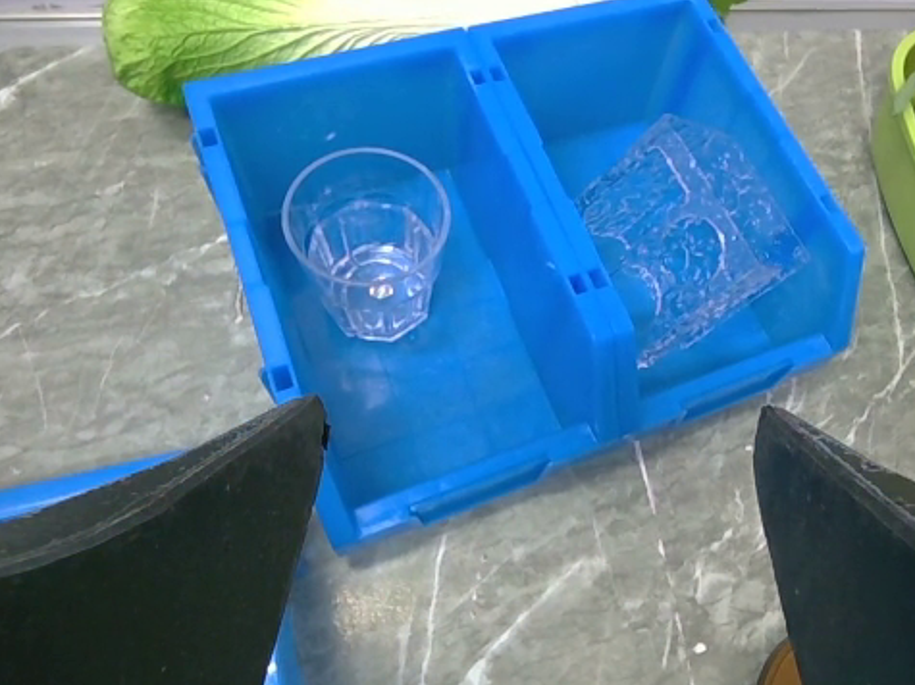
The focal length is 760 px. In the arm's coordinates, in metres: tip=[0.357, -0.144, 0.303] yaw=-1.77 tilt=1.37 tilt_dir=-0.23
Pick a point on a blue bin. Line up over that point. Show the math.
Blue bin: pixel (417, 443)
Spot straight below the gripper: (463, 612)
Offset right in the picture ~ -0.034 m
Offset up in the picture ~ 0.090 m
Picture right, in the arm's axes = (cos(yaw), sin(yaw)) = (cos(-1.77), sin(-1.77)) = (-0.198, -0.980)
Picture up, in the arm's axes = (-sin(yaw), cos(yaw)) = (0.980, -0.198)
Move = offset right * picture right + offset up * picture up = -0.034 * (-0.198, -0.980) + 0.090 * (0.980, -0.198) = (0.095, 0.016) m
Target = tip + move = (0.357, -0.144) + (0.095, 0.016) = (0.452, -0.128) m
Distance to move = sqrt(0.095**2 + 0.016**2) = 0.096 m
Lined up before moving (within 0.02 m)? 0.096 >= 0.02, so no
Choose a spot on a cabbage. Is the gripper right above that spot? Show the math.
Cabbage: pixel (282, 16)
Spot straight below the gripper: (463, 612)
Offset right in the picture ~ -0.140 m
Offset up in the picture ~ 0.327 m
Picture right, in the arm's axes = (cos(yaw), sin(yaw)) = (cos(-1.77), sin(-1.77)) = (-0.198, -0.980)
Picture up, in the arm's axes = (-sin(yaw), cos(yaw)) = (0.980, -0.198)
Move = offset right * picture right + offset up * picture up = -0.140 * (-0.198, -0.980) + 0.327 * (0.980, -0.198) = (0.348, 0.072) m
Target = tip + move = (0.357, -0.144) + (0.348, 0.072) = (0.705, -0.072) m
Distance to move = sqrt(0.348**2 + 0.072**2) = 0.355 m
Lined up (within 0.02 m)? 0.355 >= 0.02, so no
